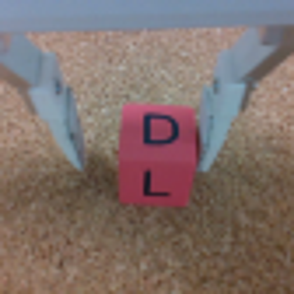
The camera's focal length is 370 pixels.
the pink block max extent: 5 cm
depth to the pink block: 16 cm
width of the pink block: 3 cm
